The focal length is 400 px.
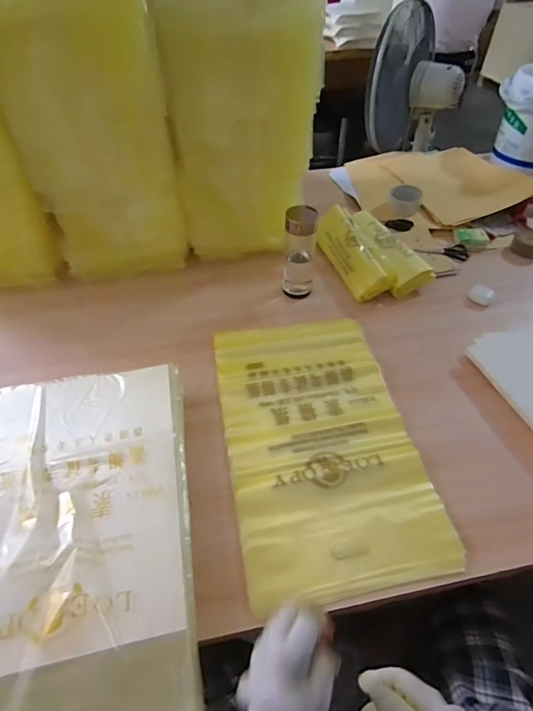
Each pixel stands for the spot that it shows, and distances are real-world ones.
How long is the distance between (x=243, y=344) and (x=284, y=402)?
6.07 inches

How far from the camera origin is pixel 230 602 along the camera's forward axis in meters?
0.50

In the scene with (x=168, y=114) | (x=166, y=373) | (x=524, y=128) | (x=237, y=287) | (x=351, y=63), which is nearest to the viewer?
(x=166, y=373)

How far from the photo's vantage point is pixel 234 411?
2.233 ft

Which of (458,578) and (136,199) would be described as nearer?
(458,578)

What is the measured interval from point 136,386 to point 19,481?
0.20 metres

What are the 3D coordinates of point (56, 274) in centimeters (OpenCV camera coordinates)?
(-47.7, -18.4, 90.7)

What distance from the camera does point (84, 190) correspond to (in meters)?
0.81

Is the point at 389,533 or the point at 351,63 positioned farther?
the point at 351,63

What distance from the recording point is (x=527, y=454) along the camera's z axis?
0.64 meters

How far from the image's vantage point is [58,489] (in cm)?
51.7

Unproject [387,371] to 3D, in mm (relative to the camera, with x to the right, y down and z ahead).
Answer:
(236, 32, 775)

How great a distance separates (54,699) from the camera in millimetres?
384

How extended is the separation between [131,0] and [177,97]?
16.9cm

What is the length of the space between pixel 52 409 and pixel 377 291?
0.65 meters

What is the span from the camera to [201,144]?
802mm

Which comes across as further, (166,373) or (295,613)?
(166,373)

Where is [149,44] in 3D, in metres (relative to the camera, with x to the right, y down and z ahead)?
(-0.185, -0.491, 0.629)

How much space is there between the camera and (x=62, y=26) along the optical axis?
1.922 ft

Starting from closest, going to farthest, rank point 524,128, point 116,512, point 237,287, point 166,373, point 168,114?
point 116,512 < point 166,373 < point 168,114 < point 237,287 < point 524,128

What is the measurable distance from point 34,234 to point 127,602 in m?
0.76

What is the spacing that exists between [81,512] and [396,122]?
1.49 metres

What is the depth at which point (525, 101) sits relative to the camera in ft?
3.61
